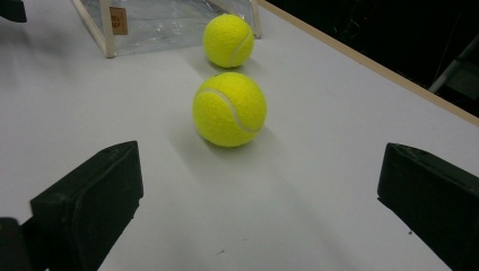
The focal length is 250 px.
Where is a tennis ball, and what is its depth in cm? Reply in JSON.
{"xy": [229, 110], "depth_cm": 19.3}
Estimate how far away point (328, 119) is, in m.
0.29
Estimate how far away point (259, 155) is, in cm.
23.6
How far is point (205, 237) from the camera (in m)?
0.17
